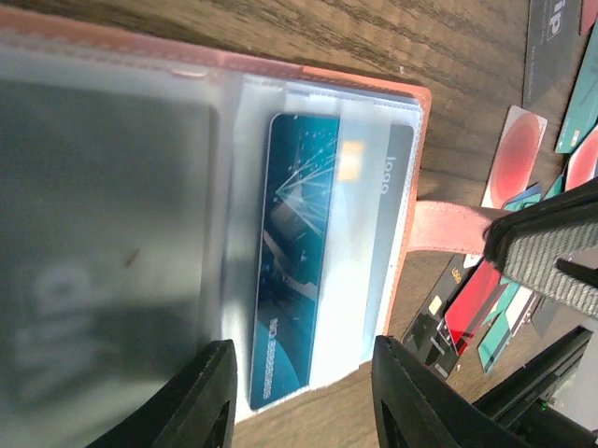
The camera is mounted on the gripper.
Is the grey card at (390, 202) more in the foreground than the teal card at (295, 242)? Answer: no
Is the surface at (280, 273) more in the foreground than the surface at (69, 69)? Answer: no
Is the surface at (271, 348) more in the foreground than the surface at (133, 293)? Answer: no
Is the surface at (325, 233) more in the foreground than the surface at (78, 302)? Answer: no
